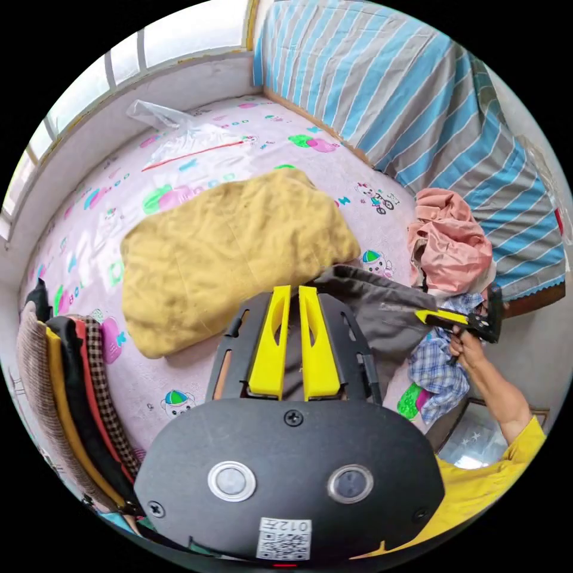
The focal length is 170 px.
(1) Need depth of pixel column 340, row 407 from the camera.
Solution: It's about 49 mm away.
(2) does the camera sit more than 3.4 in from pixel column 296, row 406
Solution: Nope
